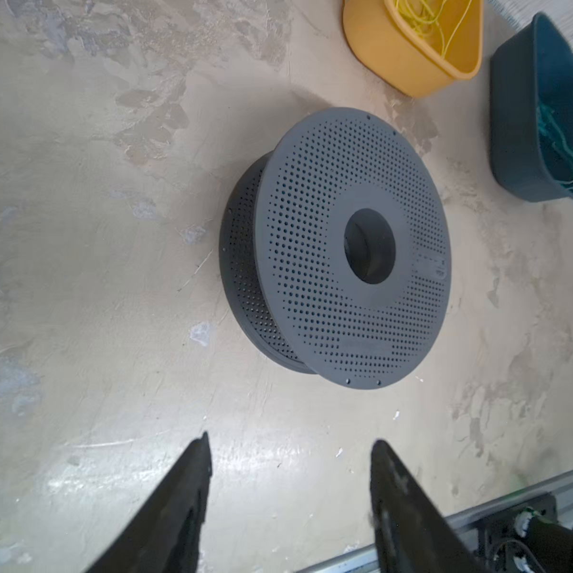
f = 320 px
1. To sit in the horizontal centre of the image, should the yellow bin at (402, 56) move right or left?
left
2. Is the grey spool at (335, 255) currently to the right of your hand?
yes
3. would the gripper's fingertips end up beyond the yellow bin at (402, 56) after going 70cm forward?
yes
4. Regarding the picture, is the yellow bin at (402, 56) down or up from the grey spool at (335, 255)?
up
